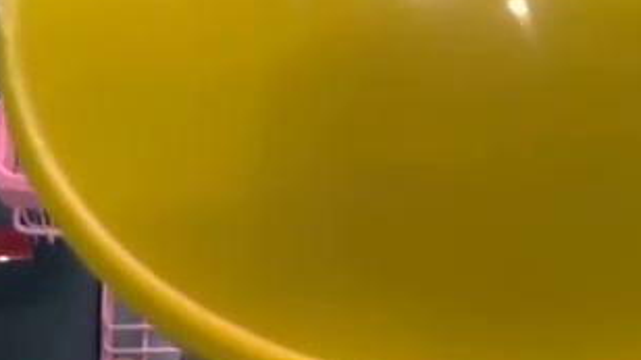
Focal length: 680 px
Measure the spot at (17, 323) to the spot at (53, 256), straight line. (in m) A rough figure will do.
Around 0.11 m
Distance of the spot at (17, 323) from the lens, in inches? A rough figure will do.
Around 41 in
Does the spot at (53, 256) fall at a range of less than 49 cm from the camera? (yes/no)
No
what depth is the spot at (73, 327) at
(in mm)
Around 1049 mm
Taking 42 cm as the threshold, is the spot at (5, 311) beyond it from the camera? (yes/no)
Yes
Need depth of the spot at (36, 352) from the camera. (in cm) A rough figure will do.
Around 103 cm
